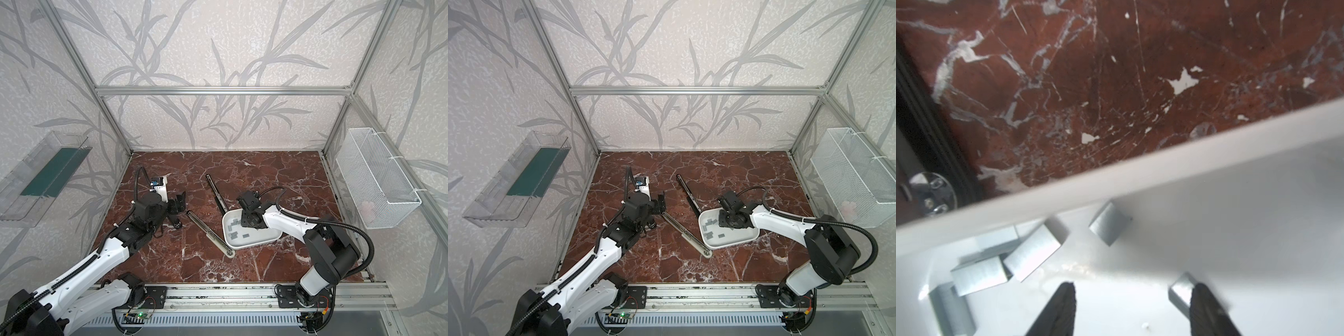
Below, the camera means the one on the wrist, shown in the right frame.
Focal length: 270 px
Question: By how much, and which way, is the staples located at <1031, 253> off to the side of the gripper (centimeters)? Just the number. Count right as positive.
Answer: -4.3

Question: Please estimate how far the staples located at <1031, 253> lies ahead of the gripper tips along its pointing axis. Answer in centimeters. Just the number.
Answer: 2.6

